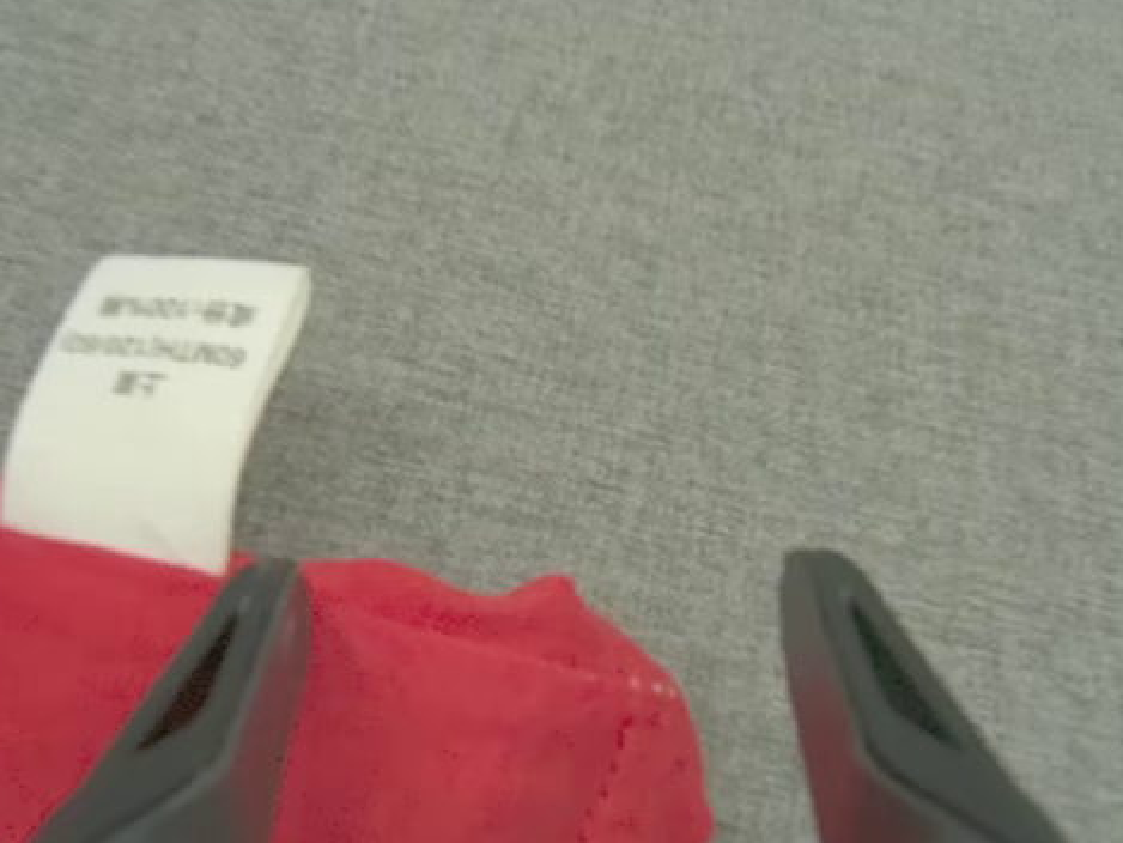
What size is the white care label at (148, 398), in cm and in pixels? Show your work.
Real size: about 3.2 cm
Edge pixels: (103, 547), (193, 256)
Apparent size = sqrt((193 - 103)^2 + (547 - 256)^2) = 305 px
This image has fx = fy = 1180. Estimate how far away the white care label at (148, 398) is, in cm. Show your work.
Distance from the camera = focal length * real size / apparent size = 1180 * 3.2 / 305 = 12.4 cm
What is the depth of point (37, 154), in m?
0.163
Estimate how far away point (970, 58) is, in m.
0.201
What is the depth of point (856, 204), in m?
0.178
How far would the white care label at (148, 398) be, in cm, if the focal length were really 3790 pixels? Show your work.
Distance from the camera = focal length * real size / apparent size = 3790 * 3.2 / 305 = 39.8 cm
